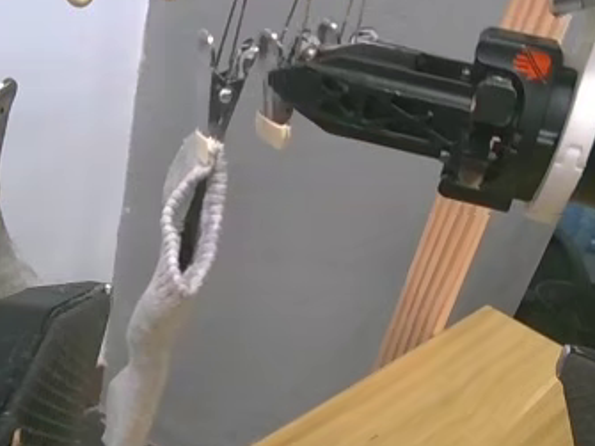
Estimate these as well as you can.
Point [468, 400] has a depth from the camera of 20.1 in.
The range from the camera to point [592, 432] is 3.7 in.
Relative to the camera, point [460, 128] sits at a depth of 10.1 in.
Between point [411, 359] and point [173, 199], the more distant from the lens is point [411, 359].
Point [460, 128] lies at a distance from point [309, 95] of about 2.2 in.
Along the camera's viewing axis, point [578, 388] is 4.0 in out.
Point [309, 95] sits 10.4 in from the camera.
